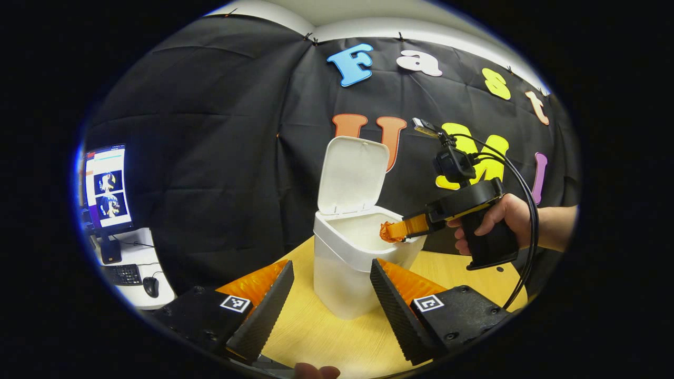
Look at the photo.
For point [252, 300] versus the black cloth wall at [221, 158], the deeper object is the black cloth wall at [221, 158].
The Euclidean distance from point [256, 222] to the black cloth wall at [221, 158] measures 37 cm.
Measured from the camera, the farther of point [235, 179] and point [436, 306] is point [235, 179].
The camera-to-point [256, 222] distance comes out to 73 cm.
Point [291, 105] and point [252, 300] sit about 84 cm from each other.
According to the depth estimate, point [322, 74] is 64 cm from the camera.
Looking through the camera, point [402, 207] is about 63 cm away.
